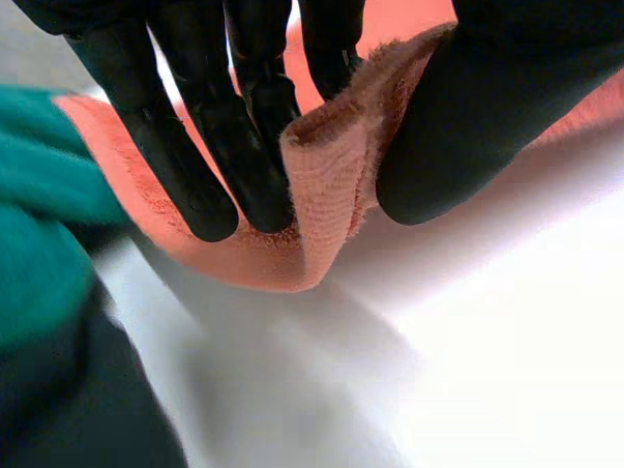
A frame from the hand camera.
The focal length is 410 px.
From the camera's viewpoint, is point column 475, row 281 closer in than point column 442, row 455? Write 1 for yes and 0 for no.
0
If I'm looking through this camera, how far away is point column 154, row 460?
0.178m
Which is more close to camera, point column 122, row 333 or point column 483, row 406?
point column 483, row 406
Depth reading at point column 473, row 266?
0.193m
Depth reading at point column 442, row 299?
0.188m
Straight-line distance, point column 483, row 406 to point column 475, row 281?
0.056m
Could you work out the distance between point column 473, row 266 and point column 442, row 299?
0.023m
